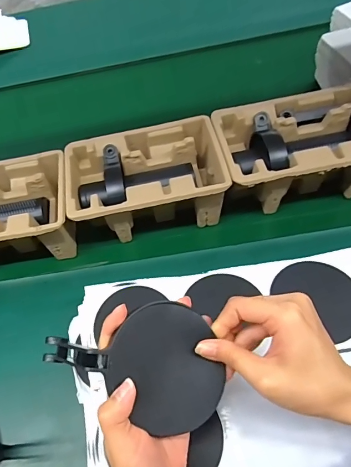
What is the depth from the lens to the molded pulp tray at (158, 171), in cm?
57.4
